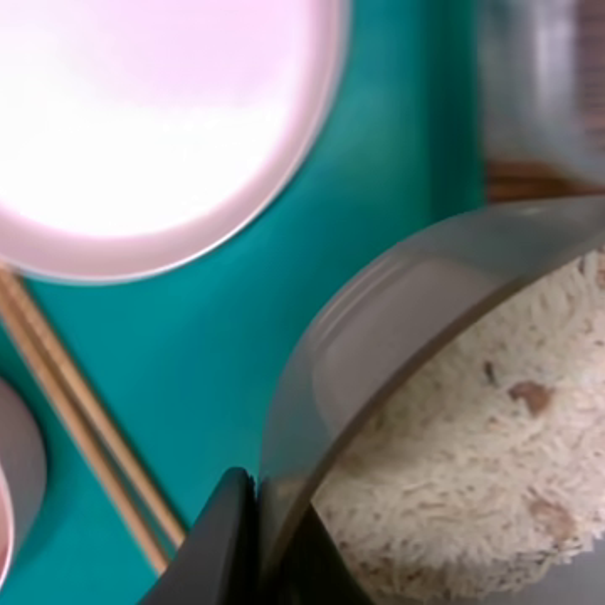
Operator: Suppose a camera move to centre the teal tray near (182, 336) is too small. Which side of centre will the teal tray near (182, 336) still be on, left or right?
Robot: Left
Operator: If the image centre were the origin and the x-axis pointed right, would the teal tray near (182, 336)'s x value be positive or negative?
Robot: Negative
